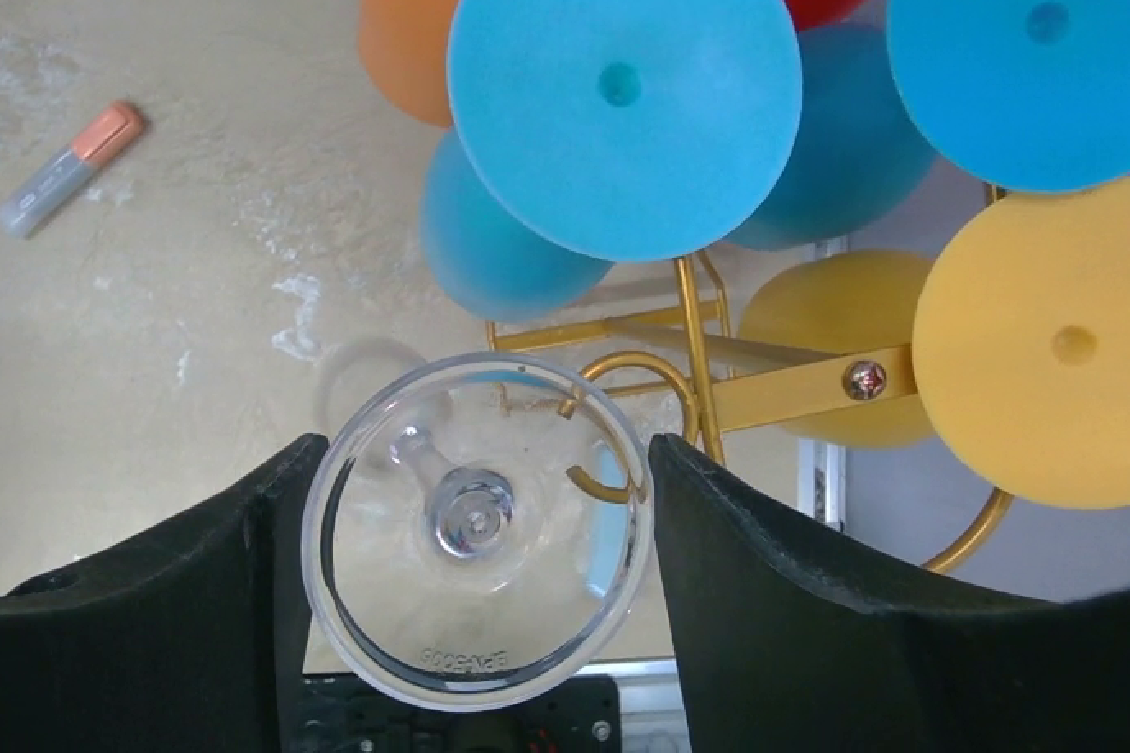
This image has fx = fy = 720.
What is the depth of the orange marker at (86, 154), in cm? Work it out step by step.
Physical size ≈ 12.2 cm
Opposite edges: (4, 229), (135, 110)
Size in the image = √((135 - 4)² + (229 - 110)²) = 177 px
Depth = focal length × physical size / size in the image = 720 × 12.2 / 177 = 49.6 cm
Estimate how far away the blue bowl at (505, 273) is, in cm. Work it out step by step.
Physical size ≈ 6.5 cm
Opposite edges: (424, 192), (561, 306)
Size in the image = √((561 - 424)² + (306 - 192)²) = 178 px
Depth = focal length × physical size / size in the image = 720 × 6.5 / 178 = 26.3 cm
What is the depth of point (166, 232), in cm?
48.5
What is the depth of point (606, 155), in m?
0.14
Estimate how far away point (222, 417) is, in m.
0.50
